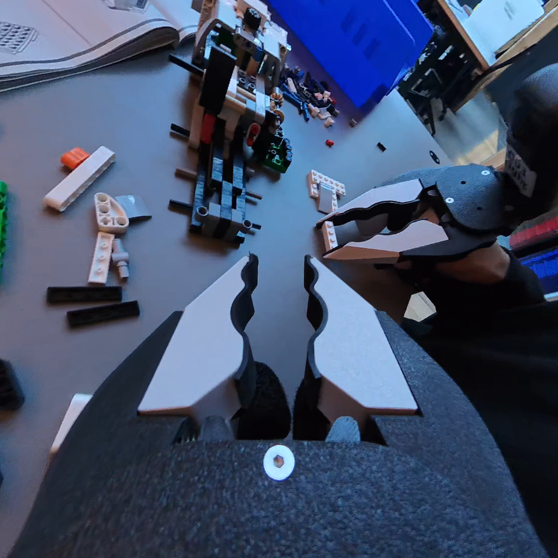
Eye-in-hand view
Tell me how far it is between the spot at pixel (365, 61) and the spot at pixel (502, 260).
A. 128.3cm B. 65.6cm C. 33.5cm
C.

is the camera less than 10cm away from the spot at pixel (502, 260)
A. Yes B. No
B.

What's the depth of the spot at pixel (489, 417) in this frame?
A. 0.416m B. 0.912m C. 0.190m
C.

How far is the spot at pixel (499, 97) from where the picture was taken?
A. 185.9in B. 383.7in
A.

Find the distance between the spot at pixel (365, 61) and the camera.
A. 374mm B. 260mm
A.

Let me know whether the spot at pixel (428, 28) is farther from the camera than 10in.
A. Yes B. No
A.

